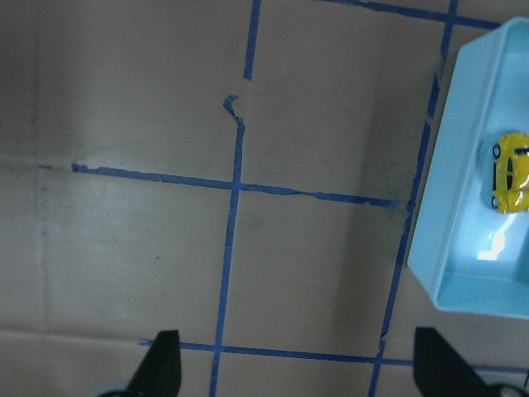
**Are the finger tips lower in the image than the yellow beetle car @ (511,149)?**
yes

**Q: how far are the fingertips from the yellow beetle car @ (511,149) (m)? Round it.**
approx. 0.44m

